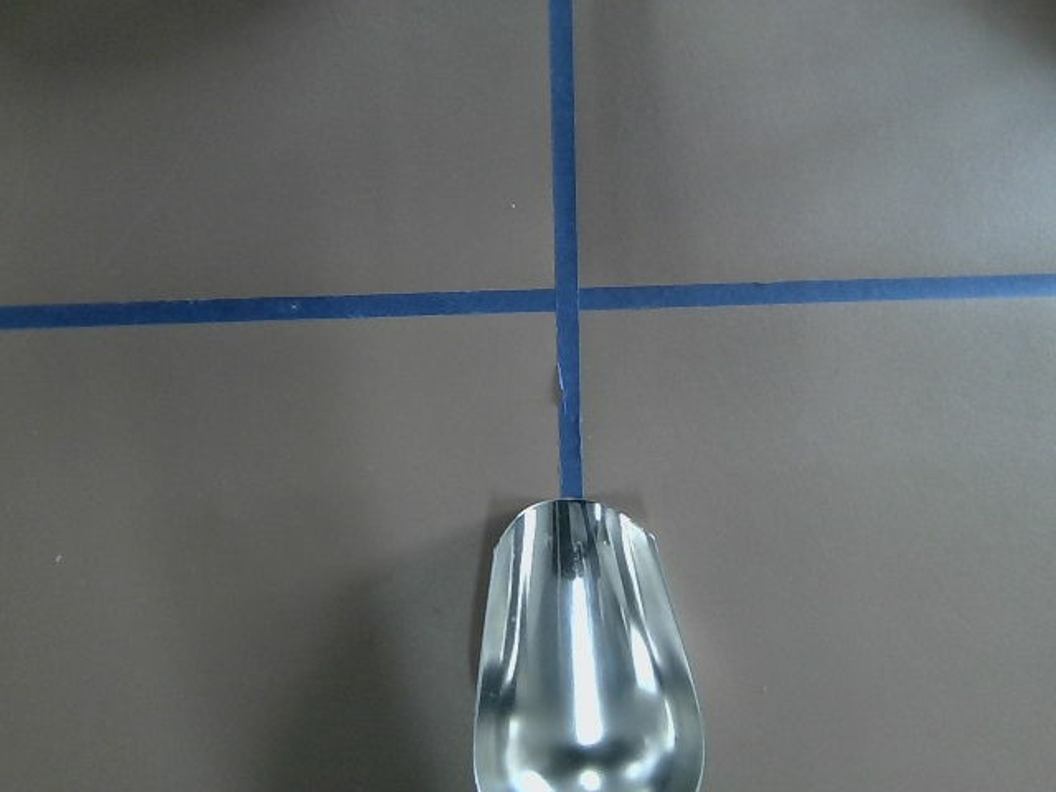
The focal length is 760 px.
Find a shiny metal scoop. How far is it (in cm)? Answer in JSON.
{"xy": [588, 708], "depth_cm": 32.7}
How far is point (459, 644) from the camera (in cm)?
34.7
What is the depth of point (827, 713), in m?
0.362
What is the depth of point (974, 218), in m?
0.349
